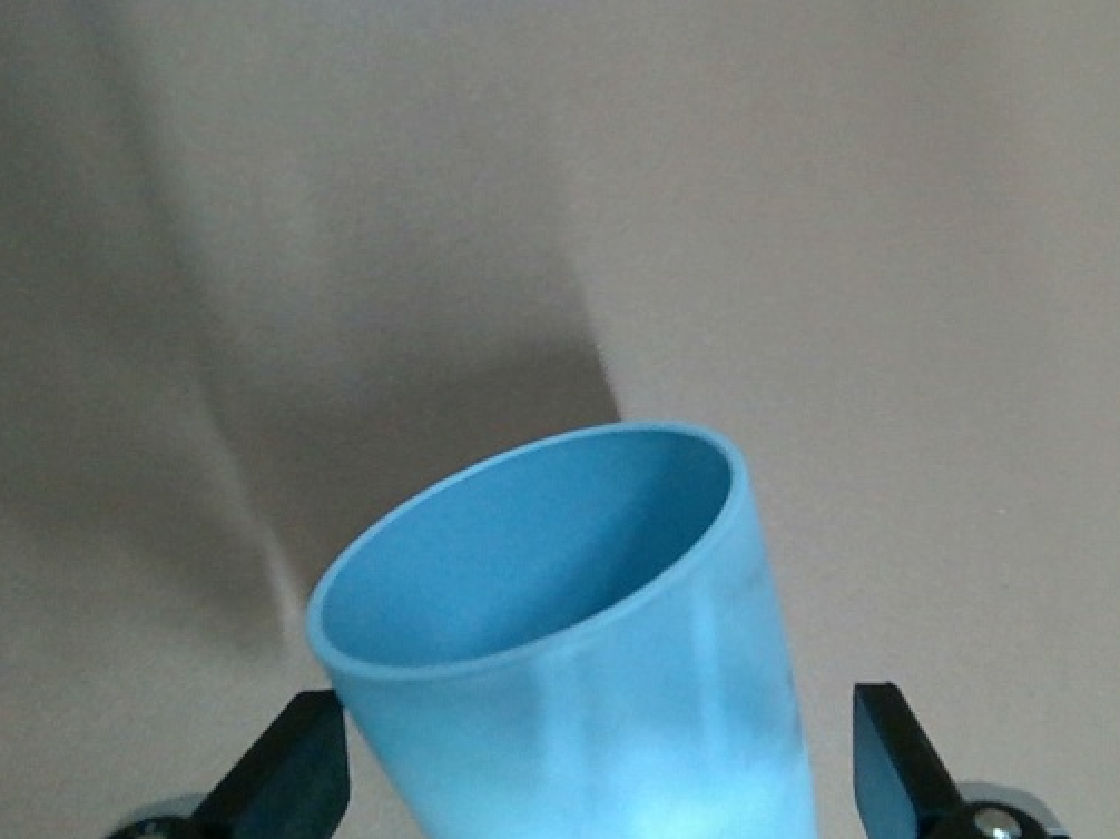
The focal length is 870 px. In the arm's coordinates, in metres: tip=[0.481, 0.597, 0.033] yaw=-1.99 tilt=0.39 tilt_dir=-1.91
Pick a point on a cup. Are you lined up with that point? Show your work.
Cup: pixel (608, 742)
Going straight down, the gripper lands at: (601, 699)
Error right in the image ≈ -0.011 m
Error up in the image ≈ 0.012 m (measured in the arm's xy plane; from this camera angle, the point appears below the landing spot)
Image right, in the arm's axes = (cos(yaw), sin(yaw)) = (cos(-1.99), sin(-1.99)) = (-0.407, -0.913)
Image up, in the arm's axes = (-sin(yaw), cos(yaw)) = (0.913, -0.407)
Move = error right × image right + error up × image up = -0.011 × (-0.407, -0.913) + 0.012 × (0.913, -0.407) = (0.015, 0.005) m
Target = tip + move = (0.481, 0.597) + (0.015, 0.005) = (0.496, 0.602) m
Length of the move = √(0.015² + 0.005²) = 0.016 m
Lined up (within 0.02 m)? 0.016 < 0.02, so yes
